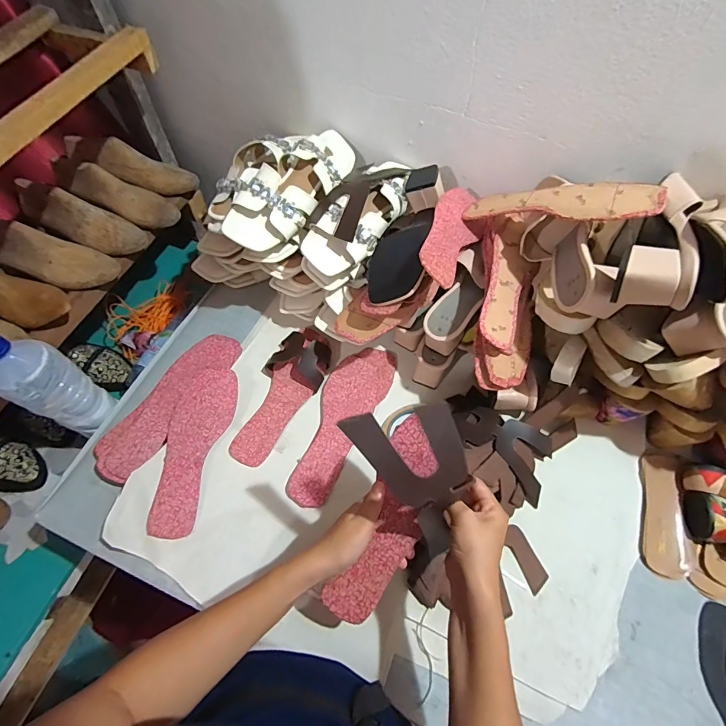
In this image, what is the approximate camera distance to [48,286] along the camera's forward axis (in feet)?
2.054

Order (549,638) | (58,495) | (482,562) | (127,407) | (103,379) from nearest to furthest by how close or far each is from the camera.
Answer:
(482,562) → (549,638) → (58,495) → (127,407) → (103,379)

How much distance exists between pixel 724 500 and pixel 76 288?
1.026m

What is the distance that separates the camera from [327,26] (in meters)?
0.541

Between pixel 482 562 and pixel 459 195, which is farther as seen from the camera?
pixel 459 195

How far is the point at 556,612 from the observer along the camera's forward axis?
507 mm

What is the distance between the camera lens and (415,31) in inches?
19.80

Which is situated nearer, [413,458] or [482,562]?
[482,562]

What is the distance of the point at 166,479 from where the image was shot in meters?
0.552

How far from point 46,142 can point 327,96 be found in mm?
515

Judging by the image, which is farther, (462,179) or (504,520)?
(462,179)

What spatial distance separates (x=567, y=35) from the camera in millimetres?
447

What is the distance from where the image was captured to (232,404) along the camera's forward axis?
1.985ft

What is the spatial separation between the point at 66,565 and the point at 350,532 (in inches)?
21.94

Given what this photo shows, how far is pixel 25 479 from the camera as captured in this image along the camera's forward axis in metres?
0.669

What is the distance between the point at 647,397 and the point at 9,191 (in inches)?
42.58

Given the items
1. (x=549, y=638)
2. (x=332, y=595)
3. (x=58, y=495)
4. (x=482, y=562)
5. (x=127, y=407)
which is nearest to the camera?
(x=482, y=562)

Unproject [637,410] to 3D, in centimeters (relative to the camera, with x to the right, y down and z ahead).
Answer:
(38.3, 6.6, 55.0)

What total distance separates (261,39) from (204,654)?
1020 millimetres

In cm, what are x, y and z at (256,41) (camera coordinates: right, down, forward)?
(-21.5, -65.0, 79.6)

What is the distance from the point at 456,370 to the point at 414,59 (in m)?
0.455

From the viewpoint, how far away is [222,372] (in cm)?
62.3

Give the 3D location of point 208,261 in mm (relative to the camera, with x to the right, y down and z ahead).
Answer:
(-278, -182, 706)
